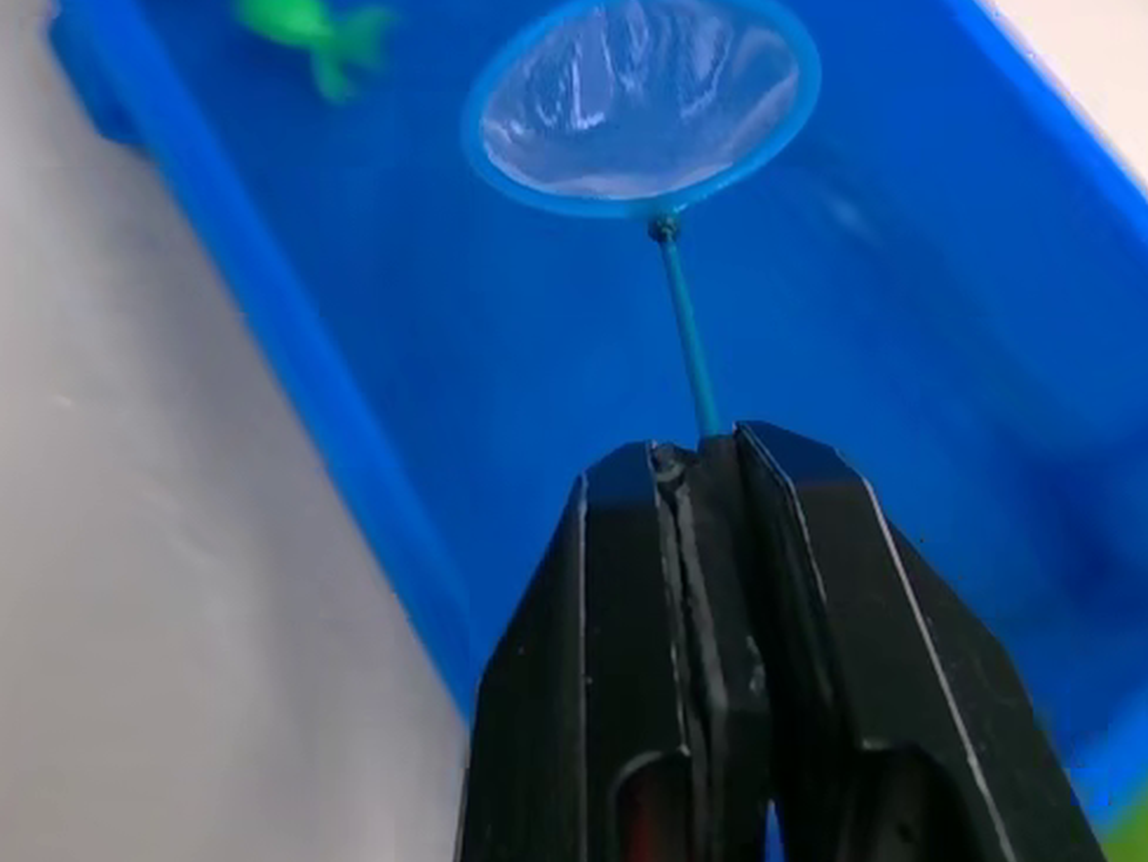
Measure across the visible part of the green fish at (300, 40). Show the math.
True span: about 3.4 cm
Edges: (245, 27), (384, 60)
Span in pixels = sqrt((384 - 245)^2 + (60 - 27)^2) = 143 px
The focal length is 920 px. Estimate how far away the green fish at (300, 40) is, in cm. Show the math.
Distance = focal length * true span / span in pixels = 920 * 3.4 / 143 = 21.9 cm
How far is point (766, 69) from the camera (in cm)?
19.1
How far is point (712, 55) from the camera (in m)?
0.19
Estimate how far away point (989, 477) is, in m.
0.26
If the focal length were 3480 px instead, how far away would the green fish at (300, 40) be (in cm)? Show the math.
Distance = focal length * true span / span in pixels = 3480 * 3.4 / 143 = 82.7 cm
